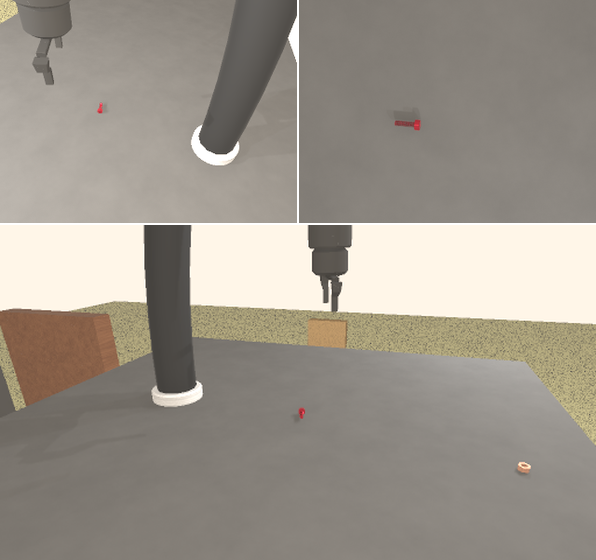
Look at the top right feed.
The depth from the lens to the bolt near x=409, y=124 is 305mm.
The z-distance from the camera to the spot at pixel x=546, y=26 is 299mm.
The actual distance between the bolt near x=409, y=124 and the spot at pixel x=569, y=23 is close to 195mm.
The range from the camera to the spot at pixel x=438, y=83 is 309mm.
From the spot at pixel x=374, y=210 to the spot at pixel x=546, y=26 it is 265mm.
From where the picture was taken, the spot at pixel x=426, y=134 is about 312mm away.
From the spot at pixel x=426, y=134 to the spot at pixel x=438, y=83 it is 55mm.
